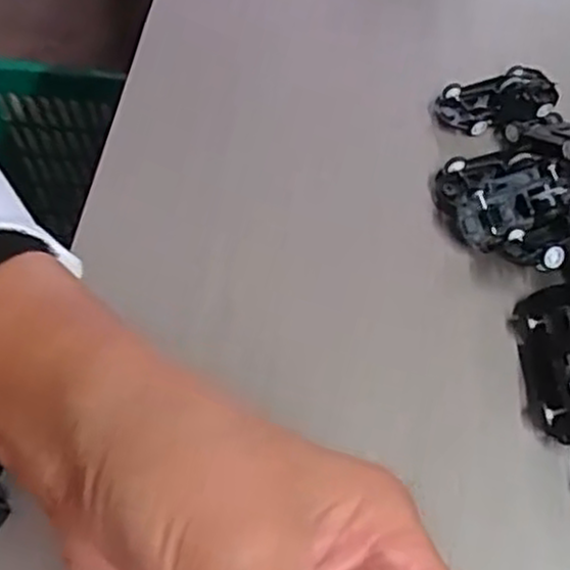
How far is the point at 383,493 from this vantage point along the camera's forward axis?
19.7 cm

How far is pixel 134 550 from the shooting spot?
6.91 inches

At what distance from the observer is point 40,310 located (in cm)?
23.0

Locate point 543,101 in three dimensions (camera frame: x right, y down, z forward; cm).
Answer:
(13.3, -9.4, 37.1)

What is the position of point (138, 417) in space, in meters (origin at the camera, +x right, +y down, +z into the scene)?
(-0.035, 0.031, 0.194)

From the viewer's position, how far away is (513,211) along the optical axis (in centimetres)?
32.9

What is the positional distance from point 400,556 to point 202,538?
1.90 inches

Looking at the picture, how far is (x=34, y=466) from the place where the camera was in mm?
214

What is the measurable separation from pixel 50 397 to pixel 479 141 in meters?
0.243

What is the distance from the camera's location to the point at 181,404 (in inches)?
7.63

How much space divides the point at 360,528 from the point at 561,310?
156mm

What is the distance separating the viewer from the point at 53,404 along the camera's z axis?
20.9 cm

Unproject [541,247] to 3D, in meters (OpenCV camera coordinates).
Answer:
(0.104, -0.015, 0.299)

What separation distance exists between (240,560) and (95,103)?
0.797 metres

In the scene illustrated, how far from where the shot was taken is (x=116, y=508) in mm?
180

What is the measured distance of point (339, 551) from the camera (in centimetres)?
18.5
